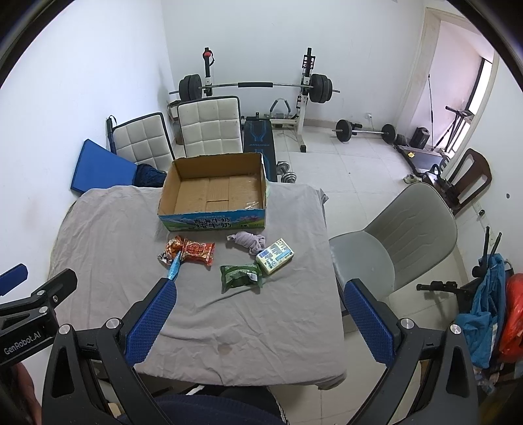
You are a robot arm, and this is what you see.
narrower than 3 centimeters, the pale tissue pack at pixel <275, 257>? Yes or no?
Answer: No
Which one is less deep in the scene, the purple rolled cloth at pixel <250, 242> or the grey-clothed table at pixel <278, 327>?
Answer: The grey-clothed table
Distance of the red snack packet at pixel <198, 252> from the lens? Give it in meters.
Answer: 0.593 meters
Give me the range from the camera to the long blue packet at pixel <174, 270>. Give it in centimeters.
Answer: 54.8 centimeters
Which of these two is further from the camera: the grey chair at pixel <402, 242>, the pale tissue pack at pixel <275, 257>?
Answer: The grey chair
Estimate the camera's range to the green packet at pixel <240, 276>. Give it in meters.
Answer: 0.550 meters
